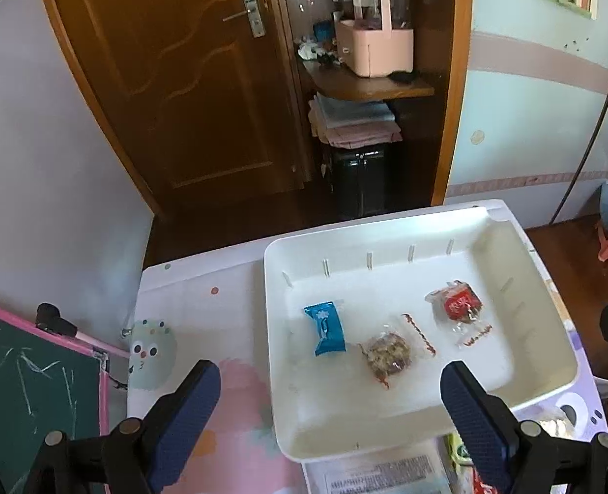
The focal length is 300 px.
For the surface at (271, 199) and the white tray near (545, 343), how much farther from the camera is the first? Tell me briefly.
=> About 127.8 centimeters.
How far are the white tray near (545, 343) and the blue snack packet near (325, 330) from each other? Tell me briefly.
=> Roughly 26.5 centimeters in a straight line.
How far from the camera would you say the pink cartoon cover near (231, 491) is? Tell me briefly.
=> That's 25.7 centimeters.
